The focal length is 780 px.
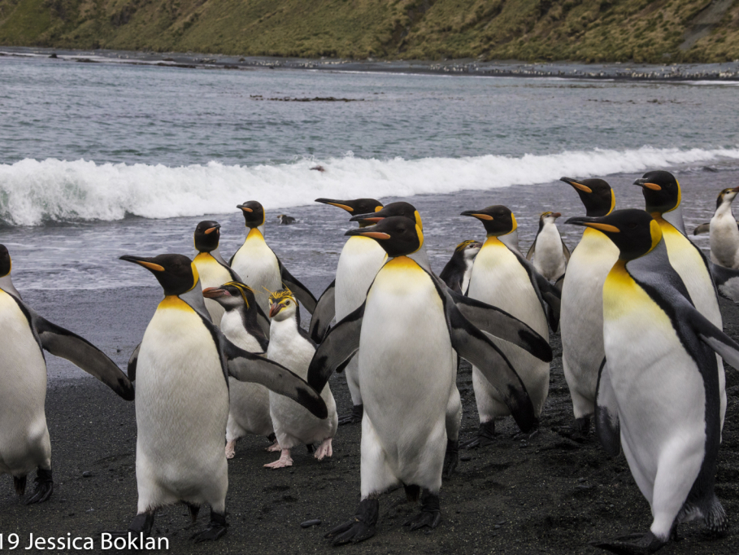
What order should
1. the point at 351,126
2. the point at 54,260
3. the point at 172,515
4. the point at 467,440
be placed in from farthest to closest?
the point at 351,126, the point at 54,260, the point at 467,440, the point at 172,515

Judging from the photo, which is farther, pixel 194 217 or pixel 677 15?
pixel 677 15

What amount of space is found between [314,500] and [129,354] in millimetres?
2229

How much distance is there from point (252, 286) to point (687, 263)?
9.21ft

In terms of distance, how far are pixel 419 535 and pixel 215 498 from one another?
83 cm

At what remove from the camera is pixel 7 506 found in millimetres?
3425

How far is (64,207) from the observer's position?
1081cm

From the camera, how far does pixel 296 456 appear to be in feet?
13.3

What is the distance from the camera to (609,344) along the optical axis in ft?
9.34

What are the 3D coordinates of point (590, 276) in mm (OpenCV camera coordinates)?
(1091, -6, 3849)

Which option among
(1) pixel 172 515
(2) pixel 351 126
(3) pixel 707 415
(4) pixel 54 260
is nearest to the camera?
(3) pixel 707 415

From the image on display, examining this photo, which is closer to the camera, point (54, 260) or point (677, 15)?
point (54, 260)

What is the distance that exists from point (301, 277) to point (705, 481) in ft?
16.3

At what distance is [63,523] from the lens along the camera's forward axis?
3202 mm

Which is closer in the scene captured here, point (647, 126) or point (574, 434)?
point (574, 434)

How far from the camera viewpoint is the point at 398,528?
3122 millimetres

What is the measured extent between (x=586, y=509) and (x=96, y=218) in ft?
30.5

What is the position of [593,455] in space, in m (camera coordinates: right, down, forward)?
(1.05, 0.83, 3.64)

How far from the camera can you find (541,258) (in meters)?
7.28

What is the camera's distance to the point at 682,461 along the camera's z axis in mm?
2681

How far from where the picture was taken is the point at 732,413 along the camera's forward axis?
390cm

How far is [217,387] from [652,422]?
66.5 inches

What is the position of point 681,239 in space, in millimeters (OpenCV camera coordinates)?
(1428, -173, 3572)
